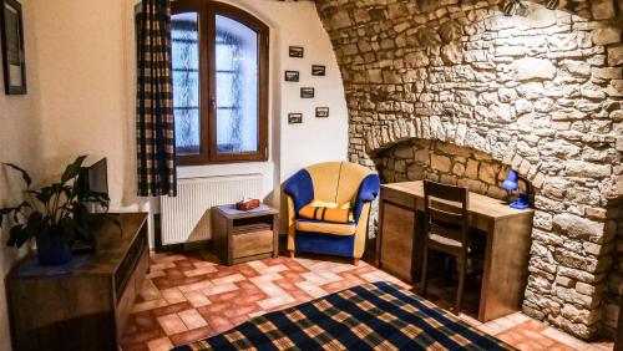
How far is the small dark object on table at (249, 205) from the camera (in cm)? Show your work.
Endpoints: (235, 207), (260, 202)
Physical size ≈ 25.3 cm
Size in the image = √((260 - 235)² + (207 - 202)²) = 25 px
Focal length ≈ 450 px
Distance from the camera = focal length · physical size / size in the image = 450 · 25.3 / 25 = 455.4 cm
